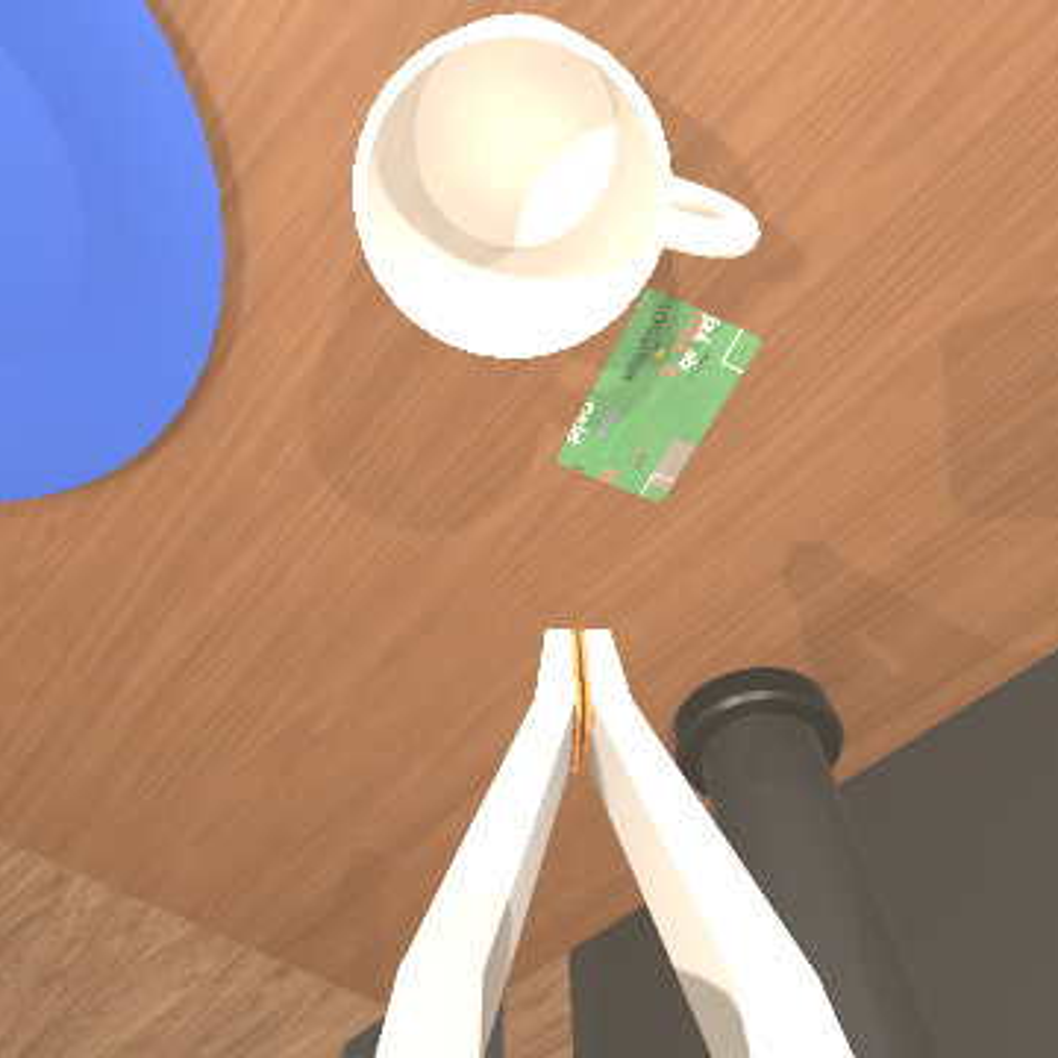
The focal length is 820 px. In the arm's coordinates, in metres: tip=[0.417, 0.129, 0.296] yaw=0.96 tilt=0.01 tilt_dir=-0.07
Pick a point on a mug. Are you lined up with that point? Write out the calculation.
Mug: at (524, 189)
Spot straight below the gripper: (544, 287)
Offset right in the image ~ -0.009 m
Offset up in the image ~ 0.037 m
Image right, in the arm's axes = (cos(yaw), sin(yaw)) = (cos(0.96), sin(0.96)) = (0.574, 0.819)
Image up, in the arm's axes = (-sin(yaw), cos(yaw)) = (-0.819, 0.574)
Move = offset right * image right + offset up * image up = -0.009 * (0.574, 0.819) + 0.037 * (-0.819, 0.574) = (-0.035, 0.014) m
New position = tip + move = (0.417, 0.129) + (-0.035, 0.014) = (0.382, 0.143) m
Distance to move = sqrt((-0.035)**2 + 0.014**2) = 0.038 m
Lined up (within 0.02 m)? 0.038 >= 0.02, so no
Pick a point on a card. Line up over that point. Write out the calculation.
Card: at (656, 395)
Spot straight below the gripper: (544, 287)
Offset right in the image ~ 0.049 m
Offset up in the image ~ -0.045 m
Image right, in the arm's axes = (cos(yaw), sin(yaw)) = (cos(0.96), sin(0.96)) = (0.574, 0.819)
Image up, in the arm's axes = (-sin(yaw), cos(yaw)) = (-0.819, 0.574)
Move = offset right * image right + offset up * image up = 0.049 * (0.574, 0.819) + (-0.045) * (-0.819, 0.574) = (0.065, 0.014) m
New position = tip + move = (0.417, 0.129) + (0.065, 0.014) = (0.482, 0.143) m
Distance to move = sqrt(0.065**2 + 0.014**2) = 0.066 m
Lined up already (within 0.02 m)? 0.066 >= 0.02, so no
